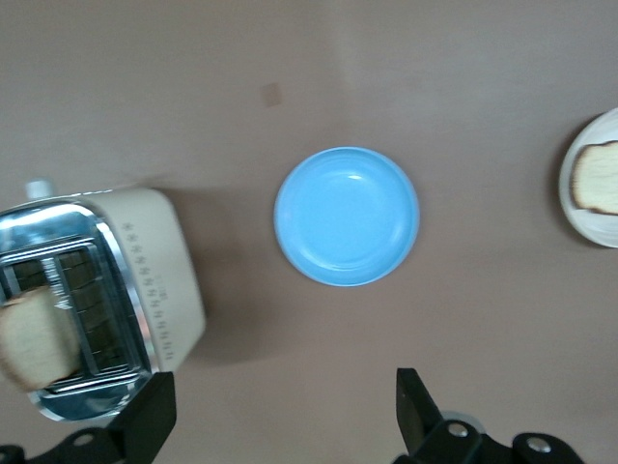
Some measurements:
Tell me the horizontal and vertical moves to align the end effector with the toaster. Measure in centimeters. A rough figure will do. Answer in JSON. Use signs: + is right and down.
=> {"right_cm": -20, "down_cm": -3}
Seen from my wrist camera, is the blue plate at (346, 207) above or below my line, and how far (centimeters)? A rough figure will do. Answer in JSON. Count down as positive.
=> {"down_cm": -7}
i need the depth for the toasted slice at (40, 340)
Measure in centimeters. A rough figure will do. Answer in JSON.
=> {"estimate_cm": 39}
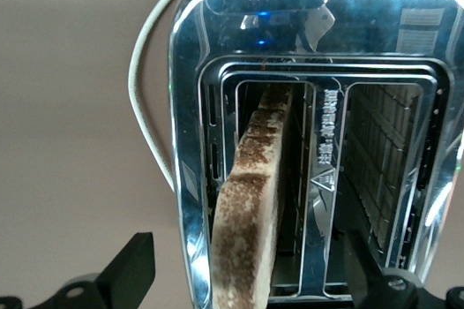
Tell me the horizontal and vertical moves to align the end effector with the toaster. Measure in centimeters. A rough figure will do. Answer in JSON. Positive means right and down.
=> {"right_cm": 6, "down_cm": -9}
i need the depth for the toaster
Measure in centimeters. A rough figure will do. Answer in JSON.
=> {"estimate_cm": 15}
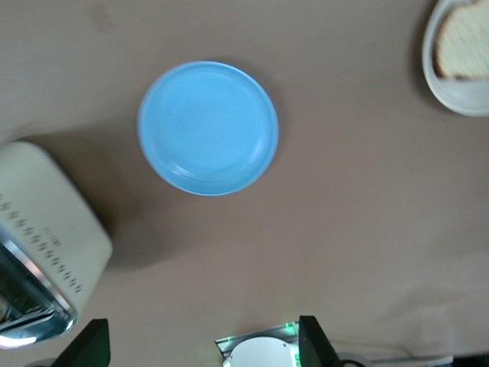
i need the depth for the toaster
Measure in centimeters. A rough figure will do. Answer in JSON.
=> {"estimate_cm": 40}
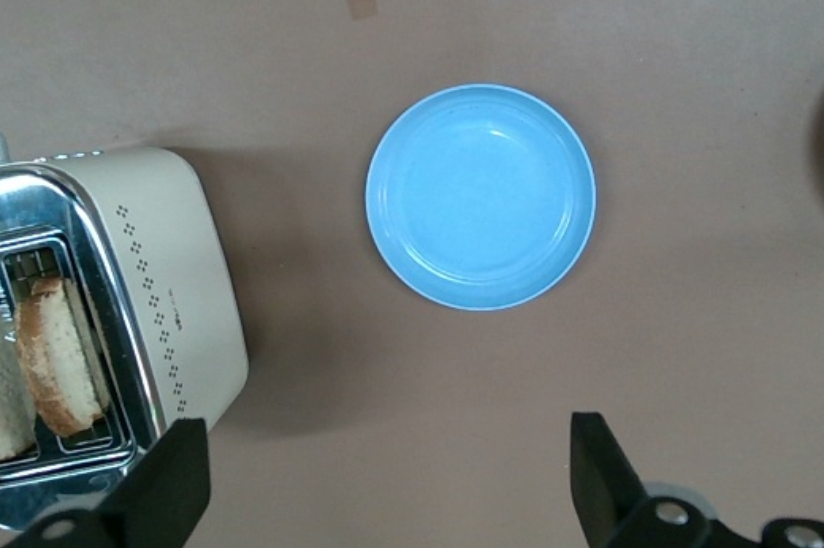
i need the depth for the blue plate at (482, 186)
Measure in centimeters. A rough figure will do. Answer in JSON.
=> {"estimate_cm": 55}
